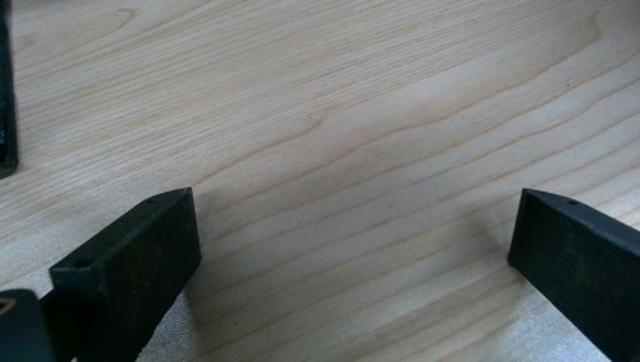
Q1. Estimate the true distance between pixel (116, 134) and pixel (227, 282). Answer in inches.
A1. 3.2 in

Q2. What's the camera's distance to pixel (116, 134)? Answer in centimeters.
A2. 14.4 cm

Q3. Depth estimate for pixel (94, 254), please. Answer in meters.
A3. 0.059 m

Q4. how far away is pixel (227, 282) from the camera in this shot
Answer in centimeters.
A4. 12.5 cm

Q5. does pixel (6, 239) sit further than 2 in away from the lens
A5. yes

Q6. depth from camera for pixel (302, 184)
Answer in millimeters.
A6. 138 mm

